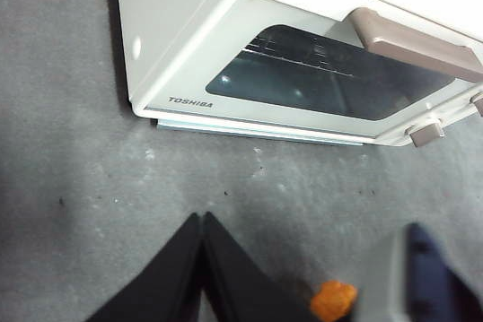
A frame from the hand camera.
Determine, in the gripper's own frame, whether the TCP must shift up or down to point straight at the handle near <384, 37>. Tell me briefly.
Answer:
Go up.
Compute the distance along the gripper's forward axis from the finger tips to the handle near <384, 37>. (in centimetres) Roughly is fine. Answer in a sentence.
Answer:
The forward offset of the handle near <384, 37> from the gripper's fingertips along the gripper's pointing direction is 14 centimetres.
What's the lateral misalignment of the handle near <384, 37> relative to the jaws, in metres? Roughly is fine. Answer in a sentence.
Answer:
Seen from the wrist camera, the handle near <384, 37> is offset from the fingertips by 0.11 metres to the right.
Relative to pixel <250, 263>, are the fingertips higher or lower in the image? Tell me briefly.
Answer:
The fingertips are higher in the image.
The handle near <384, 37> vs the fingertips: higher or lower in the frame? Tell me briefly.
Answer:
In the frame, the handle near <384, 37> appears higher than the fingertips.
